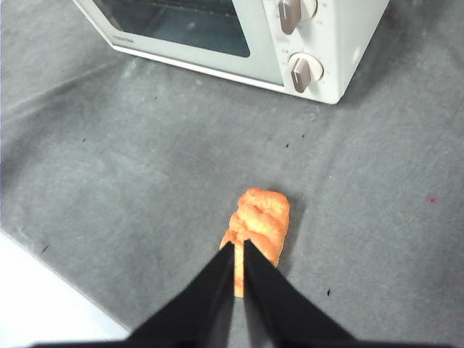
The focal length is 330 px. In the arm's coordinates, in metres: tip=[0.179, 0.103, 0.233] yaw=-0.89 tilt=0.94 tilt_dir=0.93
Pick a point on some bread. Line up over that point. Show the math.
Bread: at (259, 224)
Spot straight below the gripper: (312, 318)
Gap right in the picture ≈ -0.038 m
Gap up in the picture ≈ 0.081 m
Picture right, in the arm's axes = (cos(yaw), sin(yaw)) = (cos(-0.89), sin(-0.89)) = (0.629, -0.777)
Picture up, in the arm's axes = (-sin(yaw), cos(yaw)) = (0.777, 0.629)
Move = gap right × picture right + gap up × picture up = -0.038 × (0.629, -0.777) + 0.081 × (0.777, 0.629) = (0.039, 0.080) m
New position = tip + move = (0.179, 0.103) + (0.039, 0.080) = (0.218, 0.183) m
Distance to move = √(0.039² + 0.080²) = 0.089 m
Lined up to begin with (within 0.02 m)? 0.089 ≥ 0.02, so no
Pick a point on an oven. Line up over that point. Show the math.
Oven: at (291, 43)
Spot straight below the gripper: (312, 318)
Gap right in the picture ≈ 0.020 m (as if seen from straight overhead; perspective puts the point's pixel left of the landing spot)
Gap up in the picture ≈ 0.211 m
Picture right, in the arm's axes = (cos(yaw), sin(yaw)) = (cos(-0.89), sin(-0.89)) = (0.629, -0.777)
Picture up, in the arm's axes = (-sin(yaw), cos(yaw)) = (0.777, 0.629)
Move = gap right × picture right + gap up × picture up = 0.020 × (0.629, -0.777) + 0.211 × (0.777, 0.629) = (0.177, 0.117) m
New position = tip + move = (0.179, 0.103) + (0.177, 0.117) = (0.356, 0.220) m
Distance to move = √(0.177² + 0.117²) = 0.212 m
Lined up to begin with (within 0.02 m)? 0.212 ≥ 0.02, so no
